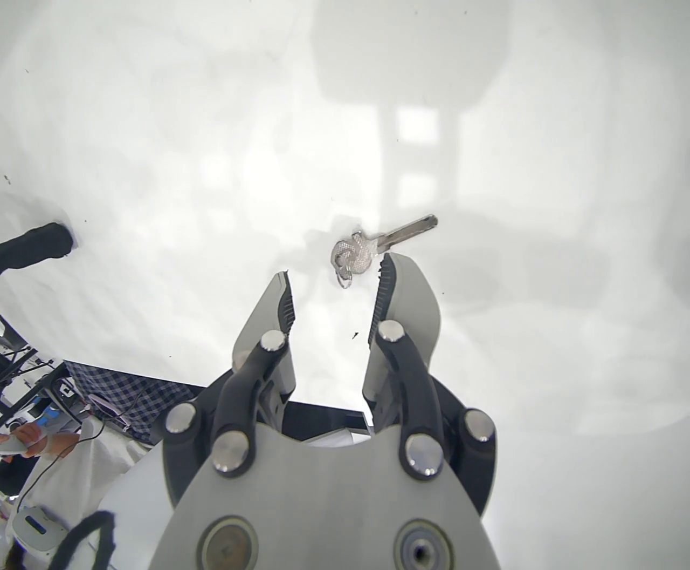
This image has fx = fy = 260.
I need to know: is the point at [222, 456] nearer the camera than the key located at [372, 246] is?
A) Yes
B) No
A)

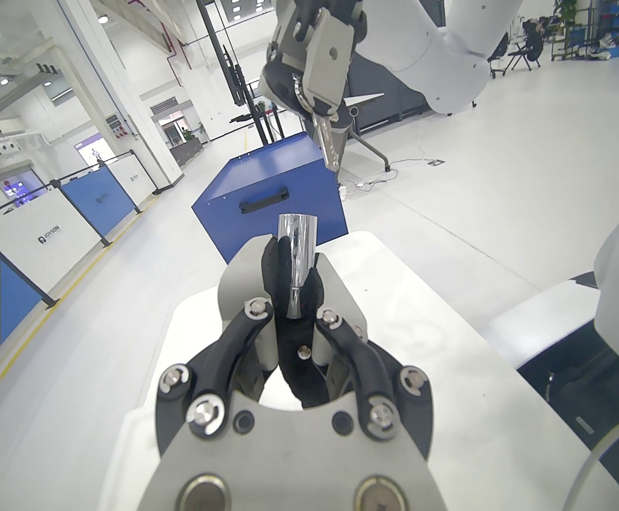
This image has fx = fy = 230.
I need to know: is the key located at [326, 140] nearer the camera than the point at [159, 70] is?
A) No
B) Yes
B)

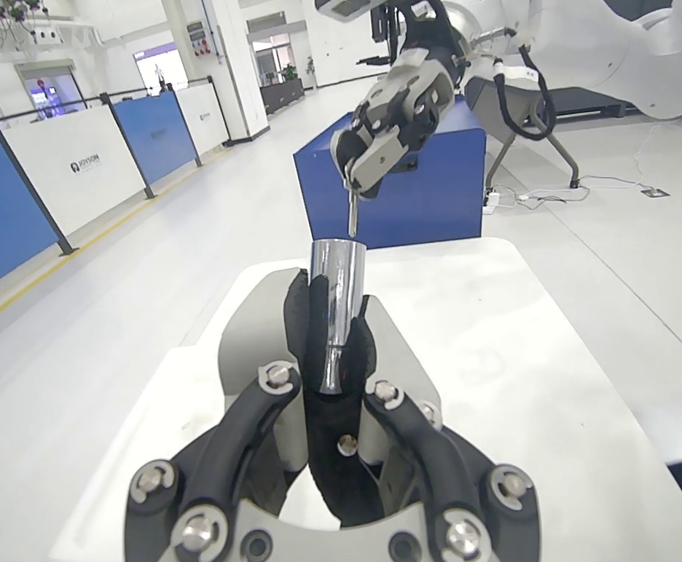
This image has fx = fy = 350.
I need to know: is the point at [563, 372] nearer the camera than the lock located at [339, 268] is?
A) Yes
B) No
B)

